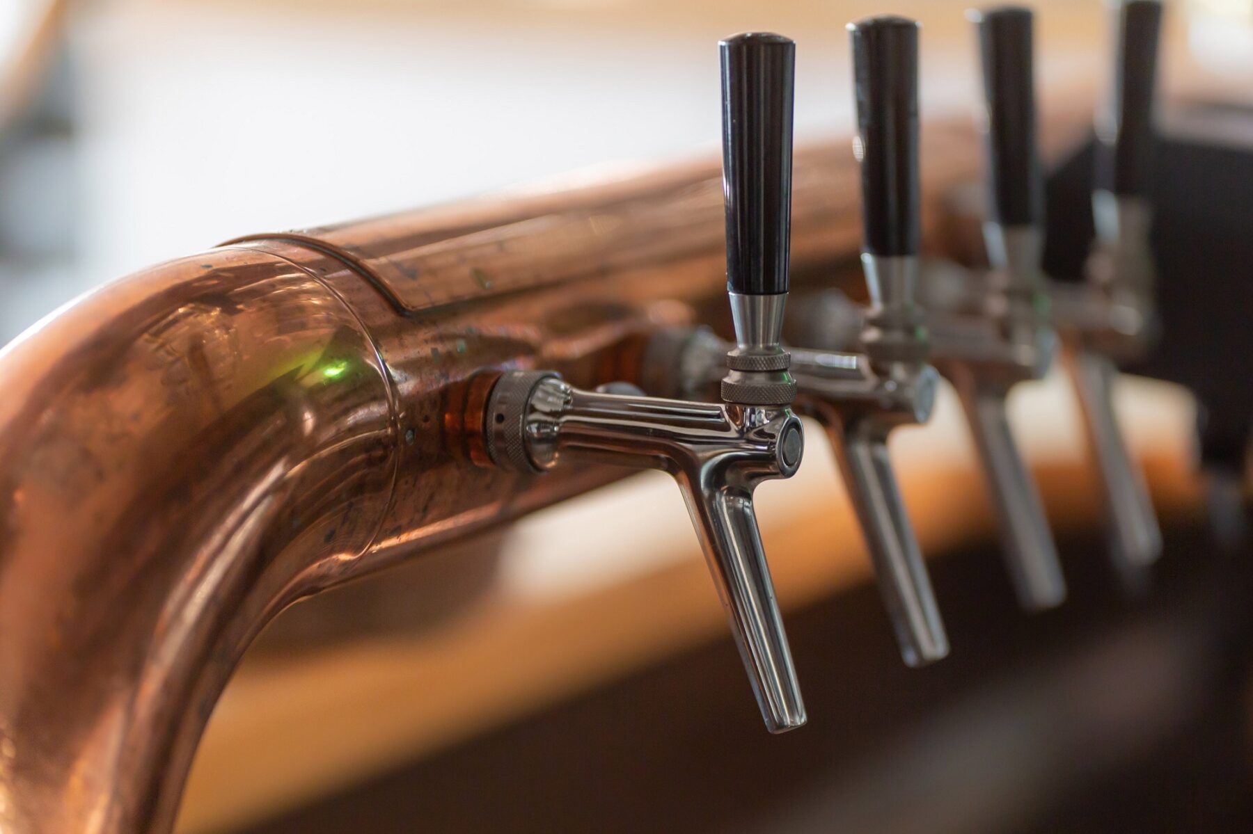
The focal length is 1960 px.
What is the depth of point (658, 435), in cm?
65.5
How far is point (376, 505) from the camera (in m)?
0.647
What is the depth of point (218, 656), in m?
0.587
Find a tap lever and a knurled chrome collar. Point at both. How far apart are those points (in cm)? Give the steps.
Tap lever: at (758, 211), depth ≈ 62.7 cm
Knurled chrome collar: at (511, 419), depth ≈ 67.2 cm
Gap across the image ≈ 10.5 cm
Depth gap = 67.2 - 62.7 = 4.5 cm
Total distance = √(gap across the image² + depth gap²) = √(10.5² + 4.5²) = 11.4 cm
